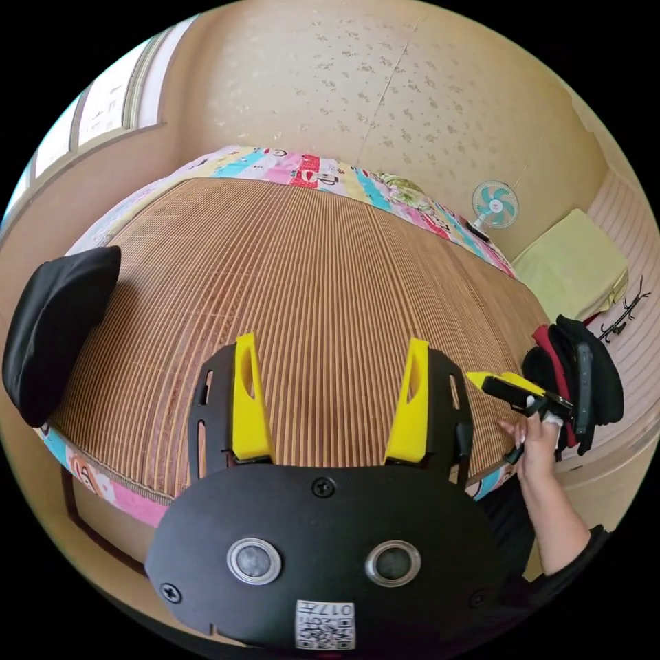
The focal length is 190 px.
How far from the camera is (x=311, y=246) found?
0.340m

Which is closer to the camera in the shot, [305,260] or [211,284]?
[211,284]

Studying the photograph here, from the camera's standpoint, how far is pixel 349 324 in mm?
262

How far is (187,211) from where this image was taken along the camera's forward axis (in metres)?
0.316

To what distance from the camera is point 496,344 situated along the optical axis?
37.2cm

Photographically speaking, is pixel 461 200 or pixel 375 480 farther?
pixel 461 200

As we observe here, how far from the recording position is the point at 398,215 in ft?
1.973

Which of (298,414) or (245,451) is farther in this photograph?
(298,414)

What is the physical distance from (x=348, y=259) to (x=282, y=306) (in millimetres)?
174

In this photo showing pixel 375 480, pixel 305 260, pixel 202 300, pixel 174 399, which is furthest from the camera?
pixel 305 260

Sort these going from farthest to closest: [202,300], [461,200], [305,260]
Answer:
1. [461,200]
2. [305,260]
3. [202,300]

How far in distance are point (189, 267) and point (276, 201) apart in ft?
1.023

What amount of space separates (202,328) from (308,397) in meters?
0.148

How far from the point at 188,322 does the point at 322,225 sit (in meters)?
0.347

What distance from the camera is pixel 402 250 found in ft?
1.457

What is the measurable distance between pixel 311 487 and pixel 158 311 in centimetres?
27.5

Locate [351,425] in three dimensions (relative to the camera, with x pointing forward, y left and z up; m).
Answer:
(0.188, -0.020, -0.091)

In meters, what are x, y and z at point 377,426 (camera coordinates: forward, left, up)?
(0.194, -0.049, -0.096)

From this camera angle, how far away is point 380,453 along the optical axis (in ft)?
0.585

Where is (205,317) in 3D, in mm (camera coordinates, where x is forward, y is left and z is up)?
(209, 156, 24)

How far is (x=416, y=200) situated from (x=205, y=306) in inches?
42.37

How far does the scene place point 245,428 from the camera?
68mm

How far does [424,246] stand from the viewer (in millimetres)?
511
